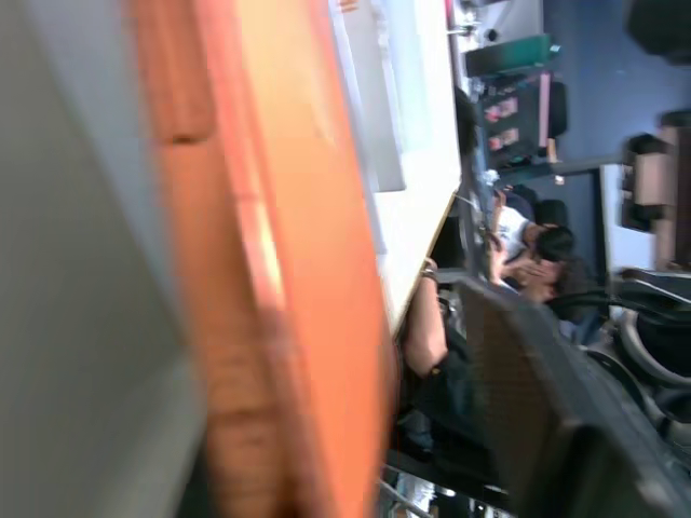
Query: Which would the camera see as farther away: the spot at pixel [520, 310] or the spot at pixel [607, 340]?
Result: The spot at pixel [607, 340]
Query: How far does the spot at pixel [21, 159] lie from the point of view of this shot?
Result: Approximately 2.8 inches
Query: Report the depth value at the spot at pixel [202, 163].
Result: Approximately 2.0 inches
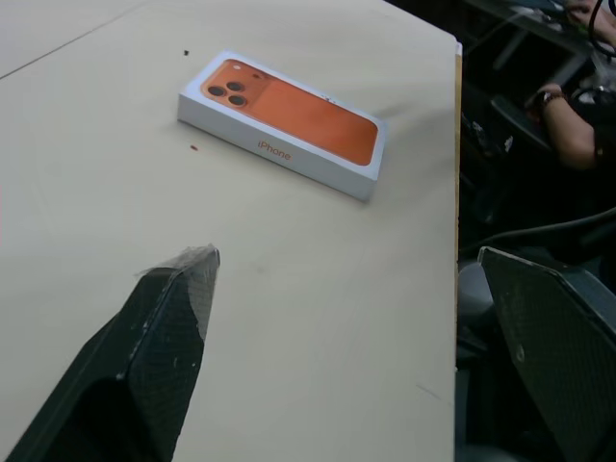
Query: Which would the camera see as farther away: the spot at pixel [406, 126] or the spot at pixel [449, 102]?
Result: The spot at pixel [449, 102]
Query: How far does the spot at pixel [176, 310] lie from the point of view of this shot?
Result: Approximately 2.9 inches
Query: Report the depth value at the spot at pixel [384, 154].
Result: Approximately 14.3 inches
